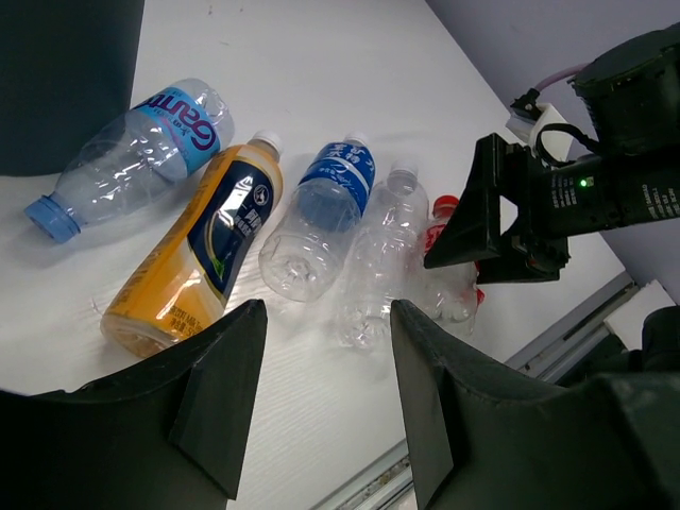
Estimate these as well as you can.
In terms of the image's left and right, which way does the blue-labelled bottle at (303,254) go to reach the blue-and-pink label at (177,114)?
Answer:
Left
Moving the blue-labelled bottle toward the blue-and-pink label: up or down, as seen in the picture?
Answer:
Up
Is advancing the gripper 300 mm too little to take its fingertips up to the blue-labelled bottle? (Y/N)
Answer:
N
